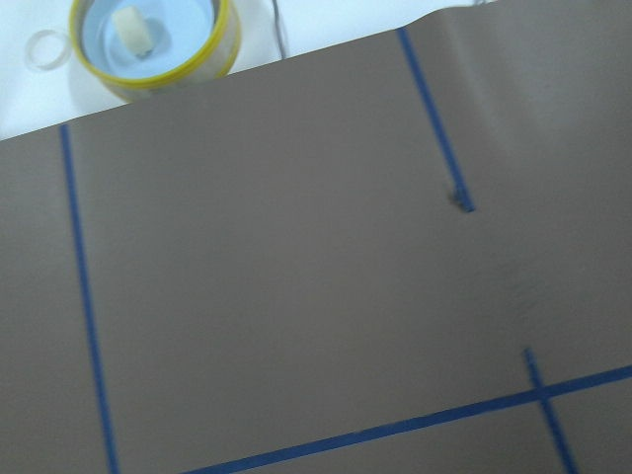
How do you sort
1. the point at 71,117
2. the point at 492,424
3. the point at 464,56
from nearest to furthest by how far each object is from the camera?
1. the point at 492,424
2. the point at 464,56
3. the point at 71,117

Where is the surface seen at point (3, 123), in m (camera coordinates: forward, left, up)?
(0.542, 0.372, 0.137)

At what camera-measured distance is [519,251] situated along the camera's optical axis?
429mm

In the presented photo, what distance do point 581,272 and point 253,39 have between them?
433 mm

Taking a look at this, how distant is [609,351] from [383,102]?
1.034ft

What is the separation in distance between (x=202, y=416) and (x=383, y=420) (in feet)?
0.550

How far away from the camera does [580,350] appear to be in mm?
405

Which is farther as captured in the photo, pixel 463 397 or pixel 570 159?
pixel 570 159

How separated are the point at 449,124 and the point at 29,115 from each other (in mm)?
483

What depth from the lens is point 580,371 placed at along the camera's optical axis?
15.80 inches

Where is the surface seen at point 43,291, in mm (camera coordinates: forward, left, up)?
(469, 279, -54)

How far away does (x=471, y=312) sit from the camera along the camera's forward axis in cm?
42.2

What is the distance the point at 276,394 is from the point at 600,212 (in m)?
0.347

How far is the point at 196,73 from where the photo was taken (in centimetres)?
50.0

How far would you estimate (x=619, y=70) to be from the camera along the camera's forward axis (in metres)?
0.458

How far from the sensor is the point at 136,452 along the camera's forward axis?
43.1 centimetres

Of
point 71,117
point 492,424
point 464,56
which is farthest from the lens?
point 71,117

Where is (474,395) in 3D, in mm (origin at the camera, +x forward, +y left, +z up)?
(407, -141, -139)

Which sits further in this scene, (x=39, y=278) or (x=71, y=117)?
(x=71, y=117)

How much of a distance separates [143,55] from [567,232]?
48.1cm

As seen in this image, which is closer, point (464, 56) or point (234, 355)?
point (234, 355)

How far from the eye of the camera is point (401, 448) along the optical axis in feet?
1.325

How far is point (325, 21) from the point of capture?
54.0cm
